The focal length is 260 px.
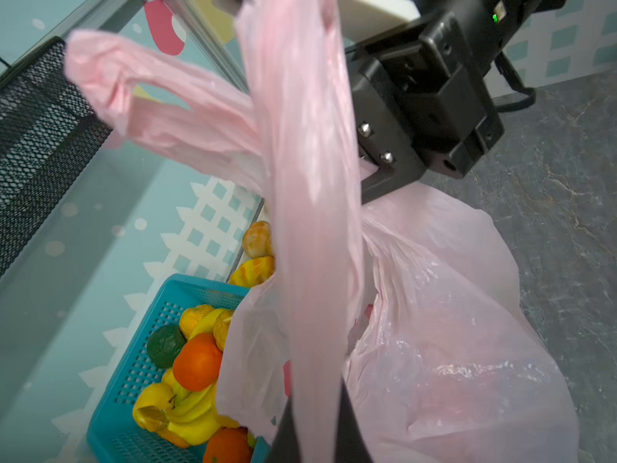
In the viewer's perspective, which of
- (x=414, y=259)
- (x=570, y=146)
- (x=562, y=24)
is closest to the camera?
(x=414, y=259)

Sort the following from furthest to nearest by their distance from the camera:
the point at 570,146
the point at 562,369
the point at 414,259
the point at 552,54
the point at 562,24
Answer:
the point at 552,54 > the point at 562,24 > the point at 570,146 > the point at 562,369 > the point at 414,259

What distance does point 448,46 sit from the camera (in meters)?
0.095

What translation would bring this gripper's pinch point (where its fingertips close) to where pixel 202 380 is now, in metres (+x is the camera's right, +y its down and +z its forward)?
(-0.161, 0.160, 0.304)

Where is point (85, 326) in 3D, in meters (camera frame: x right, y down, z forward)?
(-0.366, 0.146, 0.445)

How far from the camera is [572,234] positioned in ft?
0.995

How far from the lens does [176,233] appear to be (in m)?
0.560

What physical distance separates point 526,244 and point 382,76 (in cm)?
33.4

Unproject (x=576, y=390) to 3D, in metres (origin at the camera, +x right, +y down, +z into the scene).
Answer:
(0.264, 0.146, 0.247)

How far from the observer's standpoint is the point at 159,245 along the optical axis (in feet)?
1.749

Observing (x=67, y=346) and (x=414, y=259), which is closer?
(x=414, y=259)

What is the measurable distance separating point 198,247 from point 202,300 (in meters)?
0.116

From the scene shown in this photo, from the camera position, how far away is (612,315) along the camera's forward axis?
0.256 m

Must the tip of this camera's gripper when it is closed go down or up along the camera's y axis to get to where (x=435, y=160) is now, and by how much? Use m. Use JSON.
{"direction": "up", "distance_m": 0.083}

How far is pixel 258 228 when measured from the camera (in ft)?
1.827

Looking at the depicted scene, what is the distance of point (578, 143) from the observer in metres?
0.344

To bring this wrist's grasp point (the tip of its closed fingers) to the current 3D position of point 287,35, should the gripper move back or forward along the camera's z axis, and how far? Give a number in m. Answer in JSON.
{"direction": "back", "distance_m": 0.041}

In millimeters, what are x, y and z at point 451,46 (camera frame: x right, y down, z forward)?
(55, -66, 95)

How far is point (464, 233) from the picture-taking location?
0.551 ft

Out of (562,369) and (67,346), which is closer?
(562,369)

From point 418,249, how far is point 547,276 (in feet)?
0.847

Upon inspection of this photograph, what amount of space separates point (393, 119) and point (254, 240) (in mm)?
447

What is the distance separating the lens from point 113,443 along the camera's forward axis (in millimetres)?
416

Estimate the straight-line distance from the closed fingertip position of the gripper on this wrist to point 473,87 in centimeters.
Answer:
12.4

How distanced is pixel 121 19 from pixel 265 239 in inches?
17.96

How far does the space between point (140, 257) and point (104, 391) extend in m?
0.216

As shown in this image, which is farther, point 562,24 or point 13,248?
point 562,24
